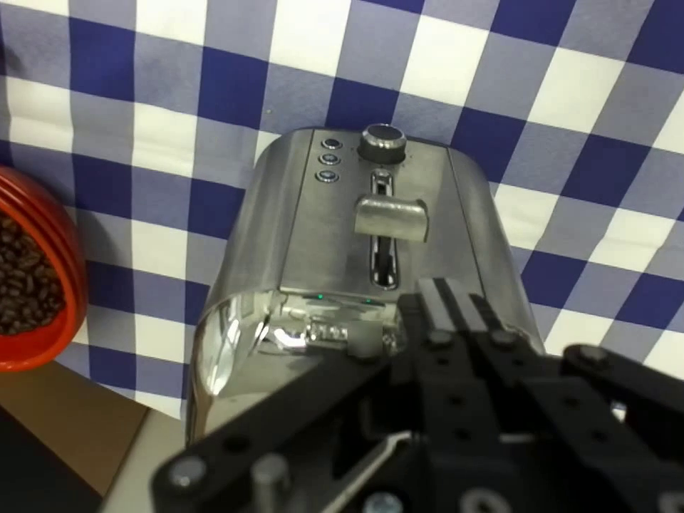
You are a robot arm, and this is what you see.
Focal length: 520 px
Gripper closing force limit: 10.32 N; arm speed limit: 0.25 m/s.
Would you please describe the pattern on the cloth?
The cloth has a checkered pattern of blue and white squares.
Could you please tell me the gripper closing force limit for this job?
The gripper closing force limit is 10.32 N.
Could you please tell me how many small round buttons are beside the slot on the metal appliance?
Three buttons
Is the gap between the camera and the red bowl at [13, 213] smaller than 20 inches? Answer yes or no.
yes
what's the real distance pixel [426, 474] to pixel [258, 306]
4.6 inches
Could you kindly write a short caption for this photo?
A robot gripper reaches over a shiny metal toaster on a checkered tablecloth.
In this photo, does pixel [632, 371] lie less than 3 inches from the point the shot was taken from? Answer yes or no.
no
